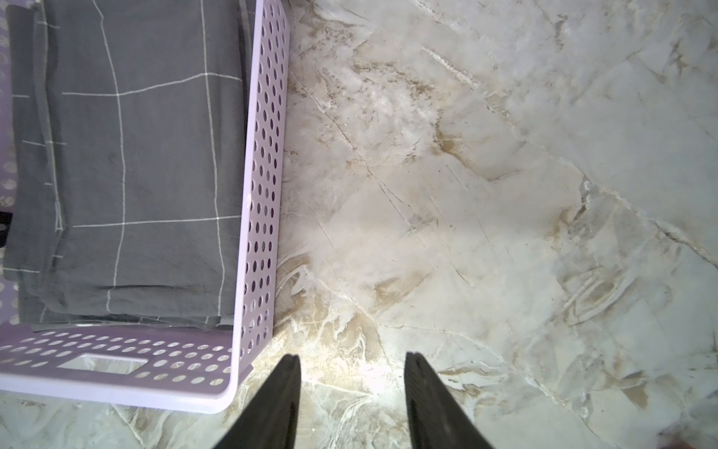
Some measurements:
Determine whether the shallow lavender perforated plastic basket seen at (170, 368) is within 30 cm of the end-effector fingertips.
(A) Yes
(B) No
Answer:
A
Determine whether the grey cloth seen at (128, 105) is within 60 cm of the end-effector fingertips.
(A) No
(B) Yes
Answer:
B
